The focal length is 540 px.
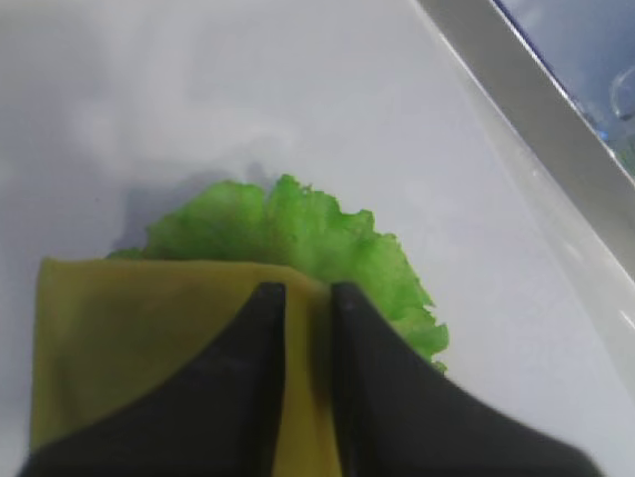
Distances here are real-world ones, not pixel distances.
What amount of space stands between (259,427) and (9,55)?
0.177 metres

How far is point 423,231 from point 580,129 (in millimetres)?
58

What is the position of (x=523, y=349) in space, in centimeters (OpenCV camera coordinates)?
(7.0, 3.8, 19.0)

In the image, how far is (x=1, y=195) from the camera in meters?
0.190

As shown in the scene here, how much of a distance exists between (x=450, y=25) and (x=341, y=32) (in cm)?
3.7

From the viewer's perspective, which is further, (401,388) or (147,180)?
(147,180)

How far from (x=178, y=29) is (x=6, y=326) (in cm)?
12.0

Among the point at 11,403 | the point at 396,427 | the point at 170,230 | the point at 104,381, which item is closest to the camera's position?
the point at 396,427

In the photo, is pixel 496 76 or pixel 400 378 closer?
pixel 400 378

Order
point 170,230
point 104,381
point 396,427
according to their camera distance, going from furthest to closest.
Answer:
1. point 170,230
2. point 104,381
3. point 396,427

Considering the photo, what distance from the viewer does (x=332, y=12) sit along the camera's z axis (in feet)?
0.622

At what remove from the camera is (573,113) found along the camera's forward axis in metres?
0.167

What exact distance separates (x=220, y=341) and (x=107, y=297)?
51 mm

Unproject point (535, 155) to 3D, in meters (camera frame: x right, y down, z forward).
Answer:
(0.076, -0.029, 0.190)

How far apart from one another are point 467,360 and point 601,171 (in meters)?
0.075

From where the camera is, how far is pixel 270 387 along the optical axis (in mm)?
95

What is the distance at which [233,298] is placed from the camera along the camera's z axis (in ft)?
0.433

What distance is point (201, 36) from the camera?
190mm

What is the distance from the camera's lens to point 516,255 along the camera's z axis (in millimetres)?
190

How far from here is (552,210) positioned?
0.623 feet

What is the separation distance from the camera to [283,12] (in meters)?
0.190

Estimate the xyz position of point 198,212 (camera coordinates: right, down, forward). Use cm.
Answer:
(-3.7, -0.8, 16.7)

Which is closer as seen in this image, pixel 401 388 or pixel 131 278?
pixel 401 388
